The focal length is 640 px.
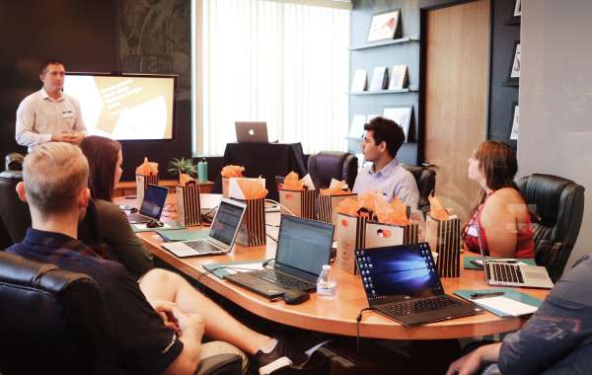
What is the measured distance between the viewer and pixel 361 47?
7.44m

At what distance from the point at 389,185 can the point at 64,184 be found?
8.11ft

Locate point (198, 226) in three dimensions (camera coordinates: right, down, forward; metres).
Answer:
(-0.55, 0.22, 3.63)

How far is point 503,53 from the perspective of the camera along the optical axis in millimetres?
5586

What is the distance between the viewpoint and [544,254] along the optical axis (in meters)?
2.99

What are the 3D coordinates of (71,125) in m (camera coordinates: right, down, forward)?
(-2.08, -0.57, 5.96)

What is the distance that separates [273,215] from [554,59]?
199cm

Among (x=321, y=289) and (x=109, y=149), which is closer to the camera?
(x=321, y=289)

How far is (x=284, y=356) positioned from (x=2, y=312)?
1.10m

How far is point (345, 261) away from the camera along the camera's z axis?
2598mm

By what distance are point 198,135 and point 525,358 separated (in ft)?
19.5

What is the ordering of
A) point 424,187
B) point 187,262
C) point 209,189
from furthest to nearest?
point 209,189 → point 424,187 → point 187,262

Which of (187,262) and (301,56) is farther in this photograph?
(301,56)

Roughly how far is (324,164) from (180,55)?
268cm

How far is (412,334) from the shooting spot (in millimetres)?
1954

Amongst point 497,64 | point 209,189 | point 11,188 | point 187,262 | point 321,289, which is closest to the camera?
point 321,289

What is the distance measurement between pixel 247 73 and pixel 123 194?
2.08 meters

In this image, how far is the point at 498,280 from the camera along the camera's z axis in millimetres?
2393

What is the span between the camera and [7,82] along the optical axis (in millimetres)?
6082

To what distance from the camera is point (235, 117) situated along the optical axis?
24.2 ft

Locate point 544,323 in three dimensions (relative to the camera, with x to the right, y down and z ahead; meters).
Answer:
(0.58, 0.32, 1.51)

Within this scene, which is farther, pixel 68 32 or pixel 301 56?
pixel 301 56

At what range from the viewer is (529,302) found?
217 centimetres
